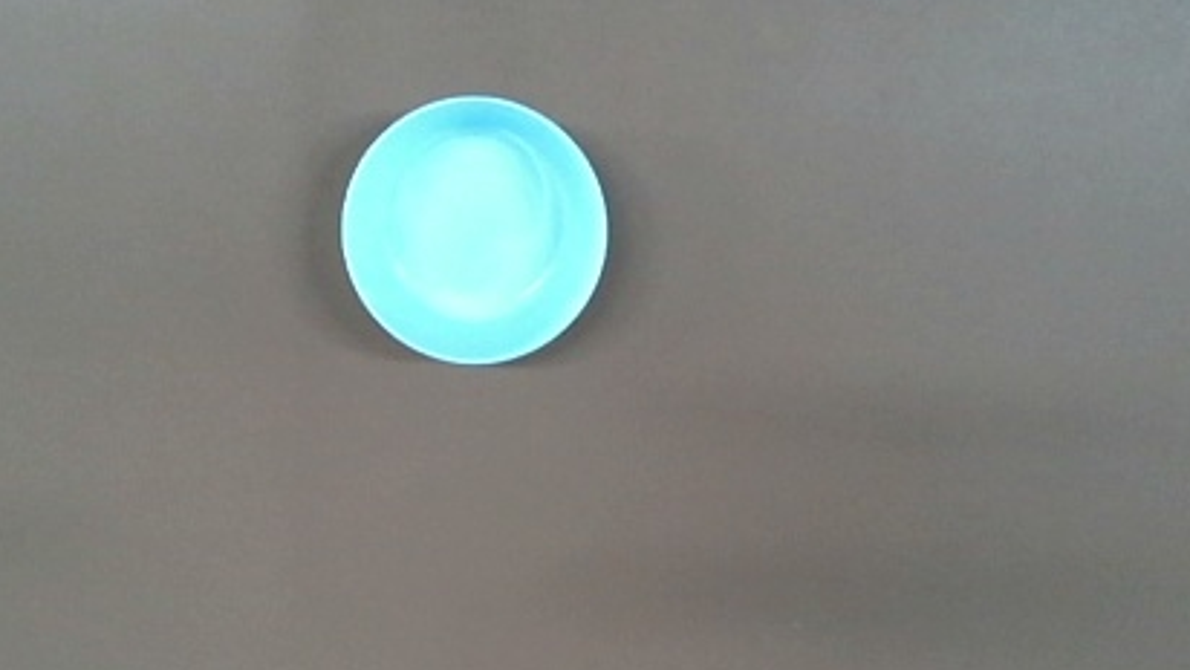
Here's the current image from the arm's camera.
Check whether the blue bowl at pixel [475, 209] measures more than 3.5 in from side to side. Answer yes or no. Yes
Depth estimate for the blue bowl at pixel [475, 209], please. Around 54.5 cm
